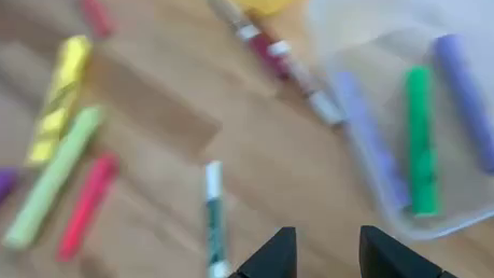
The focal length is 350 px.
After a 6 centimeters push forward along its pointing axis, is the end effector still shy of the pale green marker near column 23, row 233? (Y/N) Y
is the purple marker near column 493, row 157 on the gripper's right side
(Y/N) Y
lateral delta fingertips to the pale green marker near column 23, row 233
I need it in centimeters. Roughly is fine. That's 22 centimeters left.
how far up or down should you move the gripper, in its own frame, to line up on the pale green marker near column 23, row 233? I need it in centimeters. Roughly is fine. You'd move 7 centimeters down.
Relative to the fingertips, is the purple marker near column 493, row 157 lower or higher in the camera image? The purple marker near column 493, row 157 is higher in the camera image.
